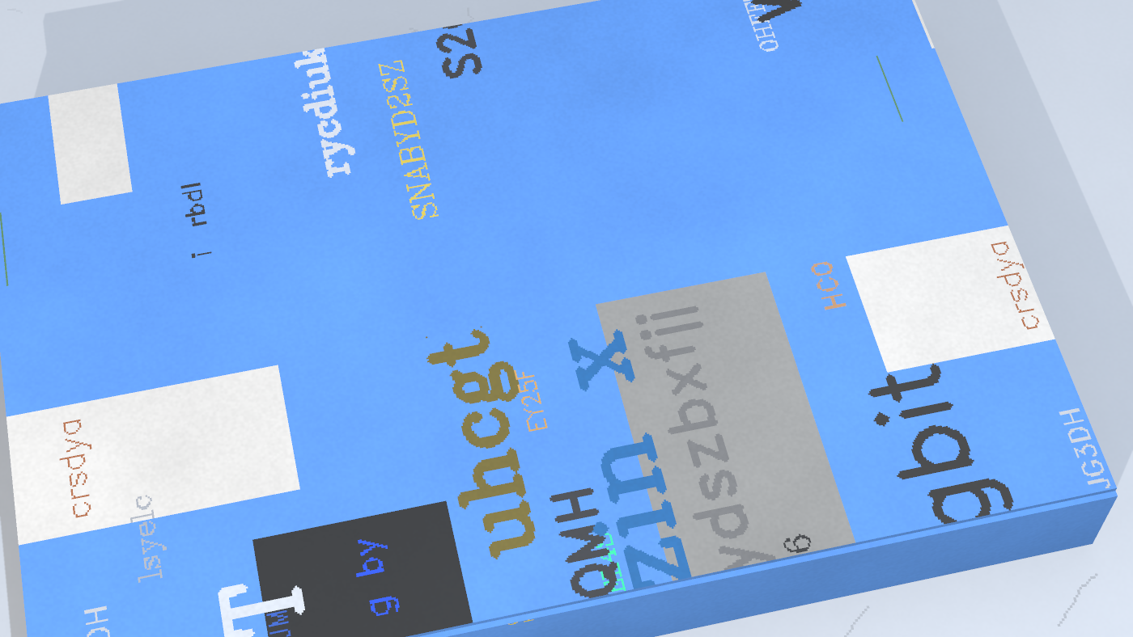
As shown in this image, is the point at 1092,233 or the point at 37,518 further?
the point at 1092,233

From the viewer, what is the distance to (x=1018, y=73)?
406mm

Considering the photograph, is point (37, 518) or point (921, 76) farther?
point (921, 76)

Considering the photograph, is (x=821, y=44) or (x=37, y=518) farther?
(x=821, y=44)

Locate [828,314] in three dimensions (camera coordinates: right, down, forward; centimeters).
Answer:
(4.6, -0.1, 35.3)

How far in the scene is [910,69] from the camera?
38.2 cm

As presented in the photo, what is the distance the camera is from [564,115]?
1.232 feet

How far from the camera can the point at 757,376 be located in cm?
34.6

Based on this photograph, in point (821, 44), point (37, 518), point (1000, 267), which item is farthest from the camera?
point (821, 44)

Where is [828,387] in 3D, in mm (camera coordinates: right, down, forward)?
(45, 12, 345)

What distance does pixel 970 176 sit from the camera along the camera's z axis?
1.210 ft

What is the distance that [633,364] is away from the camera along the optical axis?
0.348 meters

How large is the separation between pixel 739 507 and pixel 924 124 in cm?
8.8

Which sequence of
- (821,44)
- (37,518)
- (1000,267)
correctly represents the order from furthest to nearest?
(821,44) → (1000,267) → (37,518)

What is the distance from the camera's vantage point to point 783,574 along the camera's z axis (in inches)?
13.06

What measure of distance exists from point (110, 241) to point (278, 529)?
0.066 meters

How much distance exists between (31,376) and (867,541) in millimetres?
144

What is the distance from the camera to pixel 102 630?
12.65 inches

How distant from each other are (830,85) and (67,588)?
6.52 inches

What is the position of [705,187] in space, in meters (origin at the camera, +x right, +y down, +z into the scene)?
(0.025, -0.024, 0.367)

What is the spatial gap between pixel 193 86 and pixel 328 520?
9.5 cm

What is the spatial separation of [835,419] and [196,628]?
0.365 feet

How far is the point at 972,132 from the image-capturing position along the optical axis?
0.398 metres
